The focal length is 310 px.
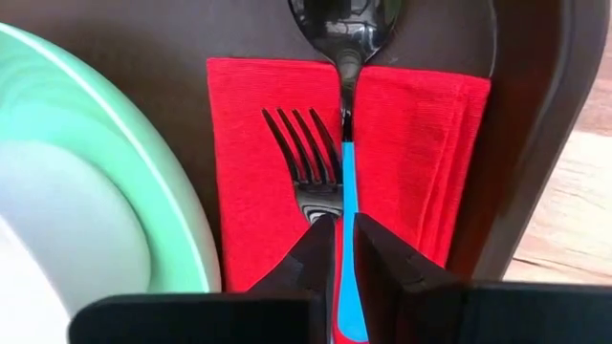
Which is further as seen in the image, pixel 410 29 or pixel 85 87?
pixel 85 87

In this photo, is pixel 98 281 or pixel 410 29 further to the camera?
pixel 98 281

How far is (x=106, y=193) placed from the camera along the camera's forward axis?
0.182 metres

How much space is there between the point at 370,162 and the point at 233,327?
100 mm

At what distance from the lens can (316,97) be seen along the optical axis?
127mm

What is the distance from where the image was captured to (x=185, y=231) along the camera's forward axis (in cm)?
14.0

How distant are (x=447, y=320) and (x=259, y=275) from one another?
0.150 meters

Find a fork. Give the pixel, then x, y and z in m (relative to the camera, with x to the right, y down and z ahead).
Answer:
[318,198], at (0.002, 0.011, 0.143)

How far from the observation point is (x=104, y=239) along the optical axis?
0.549ft

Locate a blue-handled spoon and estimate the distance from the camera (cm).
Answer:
(349, 163), 12.9 cm

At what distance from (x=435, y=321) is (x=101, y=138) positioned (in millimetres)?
211

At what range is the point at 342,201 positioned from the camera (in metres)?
0.137

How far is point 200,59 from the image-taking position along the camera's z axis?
5.89 inches

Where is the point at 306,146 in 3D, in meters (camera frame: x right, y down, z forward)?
(-0.003, -0.012, 0.136)

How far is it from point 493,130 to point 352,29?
0.061 m

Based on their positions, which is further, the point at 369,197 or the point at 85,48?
the point at 85,48

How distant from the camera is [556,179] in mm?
113

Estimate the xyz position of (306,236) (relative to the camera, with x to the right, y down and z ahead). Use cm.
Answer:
(-0.2, 1.7, 8.4)

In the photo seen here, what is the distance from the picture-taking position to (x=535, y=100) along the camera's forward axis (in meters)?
0.092

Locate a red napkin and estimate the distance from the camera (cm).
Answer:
(420, 152), 11.7 cm
